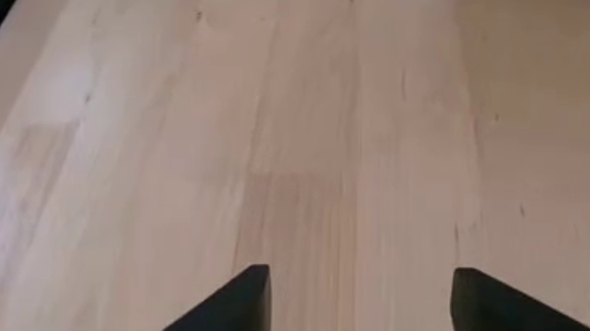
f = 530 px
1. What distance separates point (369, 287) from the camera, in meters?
about 0.178 m
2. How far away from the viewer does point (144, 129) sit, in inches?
about 10.1 in
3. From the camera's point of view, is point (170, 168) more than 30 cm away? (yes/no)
no
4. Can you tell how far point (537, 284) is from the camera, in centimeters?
about 16.6 cm
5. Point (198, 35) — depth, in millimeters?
about 294 mm
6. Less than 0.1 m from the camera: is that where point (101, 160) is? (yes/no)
no
